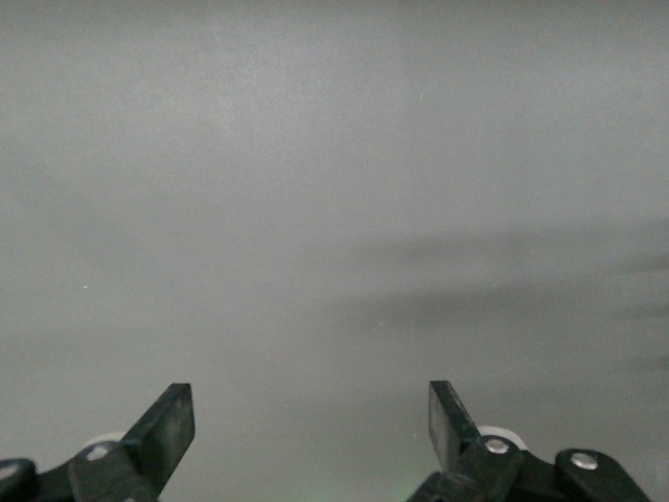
Operator: Compute the depth of the point at <347, 307> in camera coordinates. [cm] Answer in a sentence.
Robot: Relative to the camera, the point at <347, 307> sits at a depth of 53.8 cm.
Operator: between the point at <123, 76> and the point at <274, 373> which is further from camera
Answer in a sentence.
Robot: Looking at the point at <123, 76> and the point at <274, 373>, the one further back is the point at <274, 373>.
Operator: Give me the range from the camera to the point at <345, 76>. [cm] Answer in a sentence.
Robot: The distance from the camera to the point at <345, 76> comes out to 46.8 cm.
Operator: distance from camera to the point at <2, 187>? [cm] Answer in a sentence.
Robot: The point at <2, 187> lies at roughly 50.3 cm from the camera.
Operator: If you measured straight from the point at <347, 307> to the point at <274, 373> with a ruler, what would you get? [cm] Answer in a sentence.
Robot: Taking depth into account, the point at <347, 307> and the point at <274, 373> are 14.1 cm apart.
Operator: Tell me whether the point at <569, 426> is closer to the camera than the point at <319, 144>.
Robot: no
